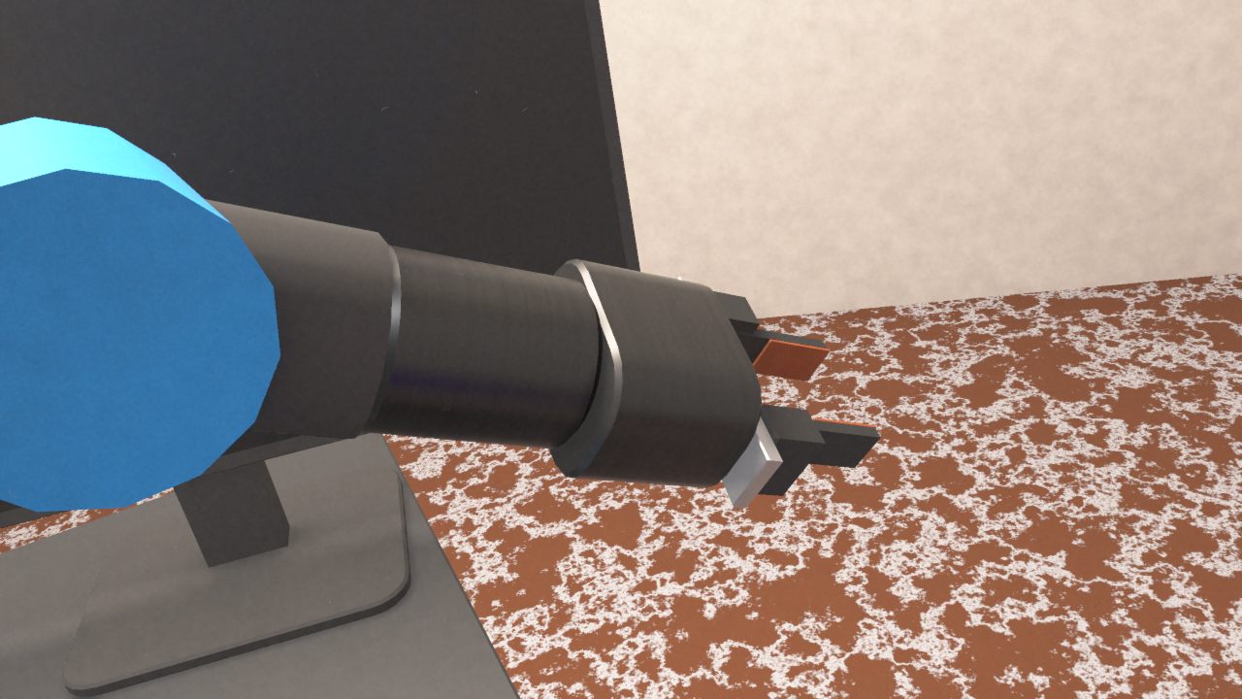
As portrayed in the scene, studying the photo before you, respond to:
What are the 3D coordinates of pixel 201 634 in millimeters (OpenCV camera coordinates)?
(-267, 181, 613)

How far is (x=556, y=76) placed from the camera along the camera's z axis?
1.914 feet

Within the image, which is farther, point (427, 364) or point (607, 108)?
point (607, 108)

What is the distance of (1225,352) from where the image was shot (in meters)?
2.234

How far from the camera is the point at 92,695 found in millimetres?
590

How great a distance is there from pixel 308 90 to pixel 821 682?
1.323m

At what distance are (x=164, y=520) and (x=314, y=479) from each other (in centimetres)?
11.7

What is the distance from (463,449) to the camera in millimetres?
2365

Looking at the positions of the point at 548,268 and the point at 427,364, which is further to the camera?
the point at 548,268

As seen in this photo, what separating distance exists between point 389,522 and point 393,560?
0.045 m

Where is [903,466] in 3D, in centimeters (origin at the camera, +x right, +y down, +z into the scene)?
(59.9, 24.8, 203.6)

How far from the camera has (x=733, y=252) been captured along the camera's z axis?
8.735ft

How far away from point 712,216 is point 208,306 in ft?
8.052

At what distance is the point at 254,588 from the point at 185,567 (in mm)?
70

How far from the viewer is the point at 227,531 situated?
666 millimetres

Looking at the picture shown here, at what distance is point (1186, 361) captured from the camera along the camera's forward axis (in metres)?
2.226

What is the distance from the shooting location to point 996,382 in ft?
7.450

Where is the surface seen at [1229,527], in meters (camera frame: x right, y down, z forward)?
(1.097, 0.321, 1.733)

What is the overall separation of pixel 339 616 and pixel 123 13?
0.372 meters

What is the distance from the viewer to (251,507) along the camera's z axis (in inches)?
26.11

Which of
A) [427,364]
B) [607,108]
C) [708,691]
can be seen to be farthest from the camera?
[708,691]

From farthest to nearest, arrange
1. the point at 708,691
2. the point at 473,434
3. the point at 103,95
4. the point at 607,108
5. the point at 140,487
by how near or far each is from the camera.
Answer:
the point at 708,691, the point at 607,108, the point at 103,95, the point at 473,434, the point at 140,487

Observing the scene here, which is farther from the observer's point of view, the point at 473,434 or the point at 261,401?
the point at 473,434
